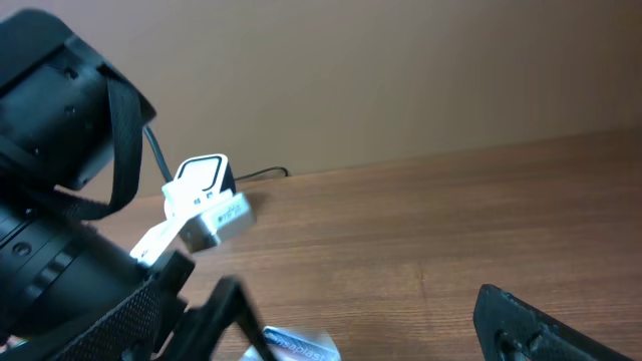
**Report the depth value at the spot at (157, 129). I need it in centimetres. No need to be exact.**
63 centimetres.

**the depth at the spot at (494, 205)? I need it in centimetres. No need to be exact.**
44 centimetres.

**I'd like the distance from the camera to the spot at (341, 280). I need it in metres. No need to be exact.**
0.36 metres.

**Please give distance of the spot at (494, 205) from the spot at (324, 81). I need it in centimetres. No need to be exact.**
33 centimetres.

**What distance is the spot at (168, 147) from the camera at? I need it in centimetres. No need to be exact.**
64 centimetres.

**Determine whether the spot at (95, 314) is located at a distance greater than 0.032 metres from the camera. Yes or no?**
Yes.

